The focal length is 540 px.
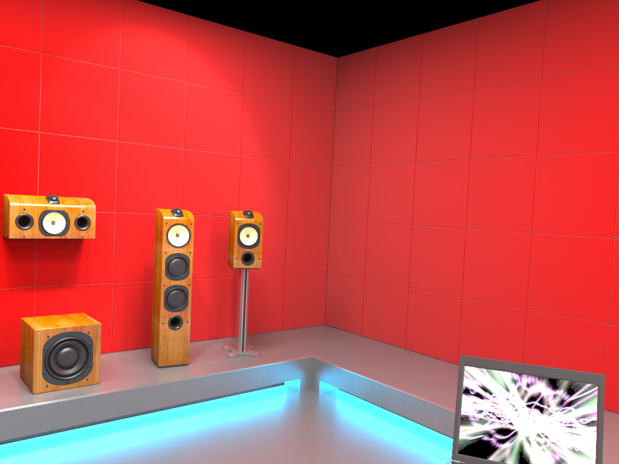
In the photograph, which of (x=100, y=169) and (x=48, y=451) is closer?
(x=48, y=451)

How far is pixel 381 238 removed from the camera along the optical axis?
452 cm

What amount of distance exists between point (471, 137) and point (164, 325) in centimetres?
249

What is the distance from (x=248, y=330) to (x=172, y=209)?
4.75 feet

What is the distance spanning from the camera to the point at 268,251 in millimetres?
4612

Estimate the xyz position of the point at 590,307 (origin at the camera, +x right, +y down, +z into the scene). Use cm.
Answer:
(167, 45, 319)

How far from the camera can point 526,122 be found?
351 centimetres

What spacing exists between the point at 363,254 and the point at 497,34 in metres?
2.02

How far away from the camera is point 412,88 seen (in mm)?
4266

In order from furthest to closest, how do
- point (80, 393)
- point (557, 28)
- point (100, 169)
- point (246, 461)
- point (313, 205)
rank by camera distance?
point (313, 205) → point (100, 169) → point (557, 28) → point (80, 393) → point (246, 461)

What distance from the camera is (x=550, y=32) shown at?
11.1ft

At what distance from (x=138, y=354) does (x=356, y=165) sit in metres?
2.39

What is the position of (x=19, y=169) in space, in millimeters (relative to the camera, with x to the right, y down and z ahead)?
(-1829, -394, 3375)

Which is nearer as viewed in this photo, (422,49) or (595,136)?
(595,136)

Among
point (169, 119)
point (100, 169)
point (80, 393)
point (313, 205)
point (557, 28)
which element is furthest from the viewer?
point (313, 205)

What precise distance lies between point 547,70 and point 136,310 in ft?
10.6

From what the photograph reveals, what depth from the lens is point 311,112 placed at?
4.81m

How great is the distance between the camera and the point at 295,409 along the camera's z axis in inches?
141

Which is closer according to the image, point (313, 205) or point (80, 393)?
point (80, 393)

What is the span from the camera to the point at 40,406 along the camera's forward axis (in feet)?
9.20

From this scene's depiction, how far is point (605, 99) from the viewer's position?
3.14 m

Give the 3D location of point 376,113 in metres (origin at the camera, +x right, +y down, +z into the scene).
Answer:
(0.57, -1.01, 4.57)

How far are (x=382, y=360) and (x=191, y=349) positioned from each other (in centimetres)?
142
